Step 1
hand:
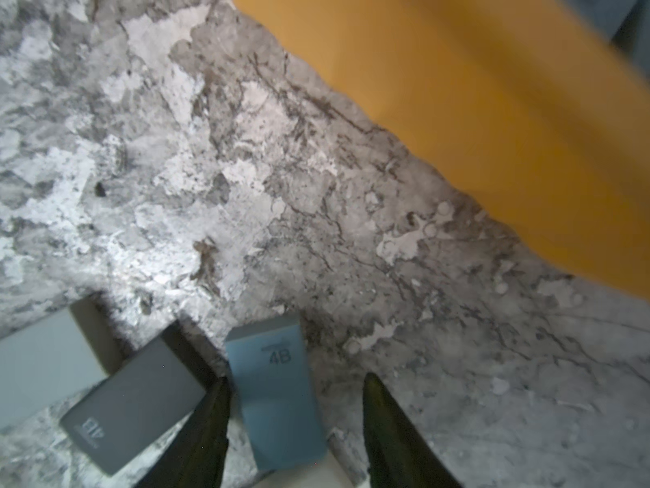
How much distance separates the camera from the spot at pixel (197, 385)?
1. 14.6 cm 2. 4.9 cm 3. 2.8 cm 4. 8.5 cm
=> 4
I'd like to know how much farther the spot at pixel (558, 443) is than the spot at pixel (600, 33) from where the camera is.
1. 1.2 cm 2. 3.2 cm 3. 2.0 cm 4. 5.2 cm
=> 2
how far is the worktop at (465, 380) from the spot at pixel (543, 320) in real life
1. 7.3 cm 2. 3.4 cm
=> 2
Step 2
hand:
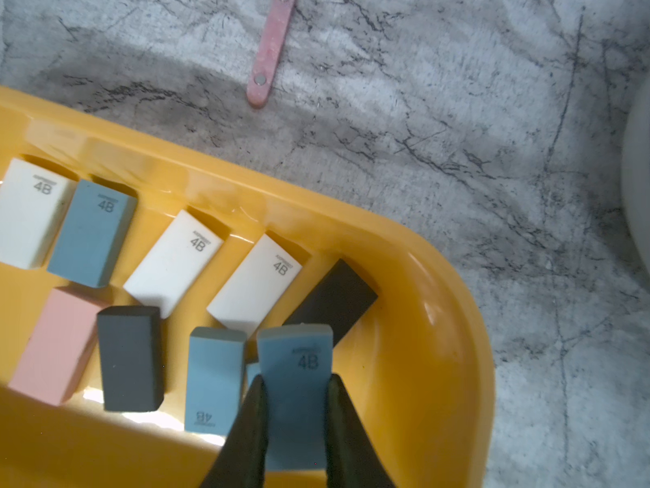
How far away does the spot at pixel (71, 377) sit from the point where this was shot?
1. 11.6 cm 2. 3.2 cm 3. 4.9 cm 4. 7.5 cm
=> 1
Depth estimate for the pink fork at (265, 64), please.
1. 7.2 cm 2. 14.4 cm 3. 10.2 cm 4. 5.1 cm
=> 2
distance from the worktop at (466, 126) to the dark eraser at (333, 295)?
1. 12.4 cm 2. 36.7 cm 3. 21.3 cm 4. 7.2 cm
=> 1
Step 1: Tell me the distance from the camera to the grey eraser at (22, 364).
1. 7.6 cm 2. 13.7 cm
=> 1
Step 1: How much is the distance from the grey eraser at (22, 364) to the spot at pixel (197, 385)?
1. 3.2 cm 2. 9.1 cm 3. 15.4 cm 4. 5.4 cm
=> 4
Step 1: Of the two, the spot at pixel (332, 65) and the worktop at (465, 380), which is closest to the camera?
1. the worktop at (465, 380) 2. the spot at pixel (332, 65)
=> 2
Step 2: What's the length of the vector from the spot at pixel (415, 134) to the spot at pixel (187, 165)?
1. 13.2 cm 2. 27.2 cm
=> 1
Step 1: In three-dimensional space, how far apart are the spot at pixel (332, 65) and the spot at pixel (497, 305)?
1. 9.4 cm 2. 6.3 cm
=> 1
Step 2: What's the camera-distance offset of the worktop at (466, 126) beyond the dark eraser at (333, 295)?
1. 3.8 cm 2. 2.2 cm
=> 1
